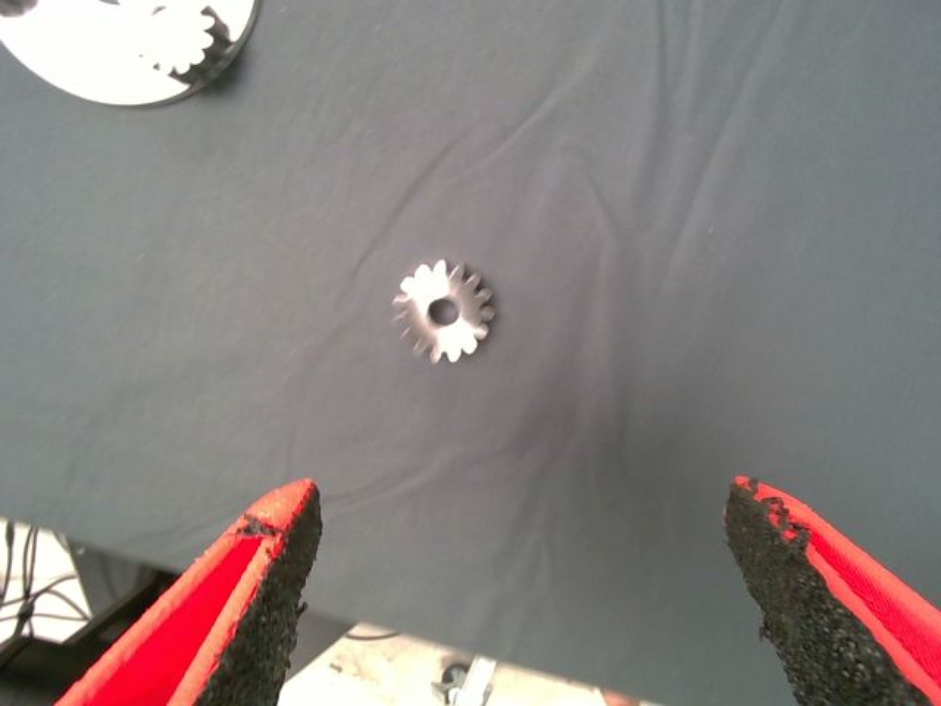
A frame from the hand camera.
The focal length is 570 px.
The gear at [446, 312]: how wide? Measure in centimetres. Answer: 4 centimetres
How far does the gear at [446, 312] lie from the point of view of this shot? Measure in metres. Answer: 0.30 metres
